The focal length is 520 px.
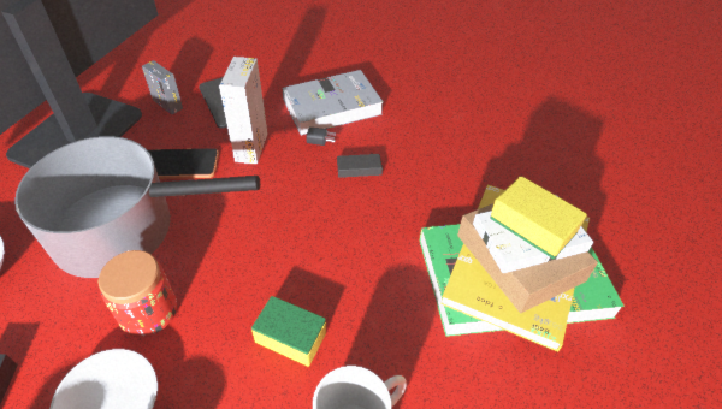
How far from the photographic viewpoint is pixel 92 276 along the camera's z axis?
0.783m

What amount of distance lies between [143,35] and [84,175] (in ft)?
1.725

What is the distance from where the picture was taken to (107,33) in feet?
3.216

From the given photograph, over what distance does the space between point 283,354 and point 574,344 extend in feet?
1.304

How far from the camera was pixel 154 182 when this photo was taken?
0.778m

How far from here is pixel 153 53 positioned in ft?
3.895

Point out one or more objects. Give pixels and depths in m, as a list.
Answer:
- sponge [537, 217]: 0.681 m
- phone [184, 162]: 0.942 m
- box [244, 108]: 0.859 m
- pot [98, 196]: 0.889 m

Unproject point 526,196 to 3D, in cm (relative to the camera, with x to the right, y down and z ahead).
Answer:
(21.6, -1.1, 70.3)

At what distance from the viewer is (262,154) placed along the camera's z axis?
97.4 cm

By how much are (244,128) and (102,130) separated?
0.321 meters

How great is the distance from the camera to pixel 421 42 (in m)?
1.235

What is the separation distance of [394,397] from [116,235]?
44.3 cm

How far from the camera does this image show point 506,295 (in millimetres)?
730

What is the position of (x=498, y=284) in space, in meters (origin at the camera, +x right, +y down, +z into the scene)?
(0.187, 0.109, 0.737)

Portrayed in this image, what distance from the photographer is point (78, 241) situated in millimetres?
715
